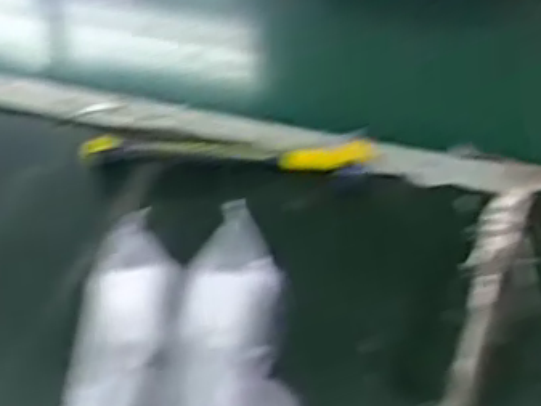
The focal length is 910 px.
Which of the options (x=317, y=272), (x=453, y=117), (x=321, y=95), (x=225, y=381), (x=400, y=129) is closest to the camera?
(x=225, y=381)

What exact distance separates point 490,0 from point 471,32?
53mm

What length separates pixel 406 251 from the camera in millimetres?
674

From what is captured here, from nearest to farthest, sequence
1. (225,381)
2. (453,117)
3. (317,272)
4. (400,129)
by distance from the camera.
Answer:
(225,381)
(317,272)
(453,117)
(400,129)

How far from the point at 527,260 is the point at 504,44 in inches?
26.46

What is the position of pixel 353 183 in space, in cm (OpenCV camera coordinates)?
(6.6, -1.5, 72.7)

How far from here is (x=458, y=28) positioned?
1345 mm

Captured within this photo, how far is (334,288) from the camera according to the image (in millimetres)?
701

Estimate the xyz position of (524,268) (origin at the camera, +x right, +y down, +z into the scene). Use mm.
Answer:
(174, 45, 628)

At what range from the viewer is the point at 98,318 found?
23.11 inches

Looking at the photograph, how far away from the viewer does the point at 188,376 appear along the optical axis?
0.562 meters

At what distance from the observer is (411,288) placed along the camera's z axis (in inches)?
26.04

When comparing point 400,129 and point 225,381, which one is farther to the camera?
point 400,129

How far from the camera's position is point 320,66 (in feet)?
5.613

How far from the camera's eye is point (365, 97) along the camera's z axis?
1.578m

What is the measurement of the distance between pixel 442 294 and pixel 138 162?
29.0 centimetres

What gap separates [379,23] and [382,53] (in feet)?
0.175

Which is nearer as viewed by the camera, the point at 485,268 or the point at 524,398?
the point at 524,398

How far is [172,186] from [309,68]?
100.7cm

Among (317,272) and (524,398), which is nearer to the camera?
(524,398)

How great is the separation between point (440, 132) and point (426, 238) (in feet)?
2.389

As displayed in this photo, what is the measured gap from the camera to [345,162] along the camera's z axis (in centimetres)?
74.1

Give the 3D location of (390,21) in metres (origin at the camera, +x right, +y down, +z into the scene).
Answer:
(0.195, -0.293, 1.492)
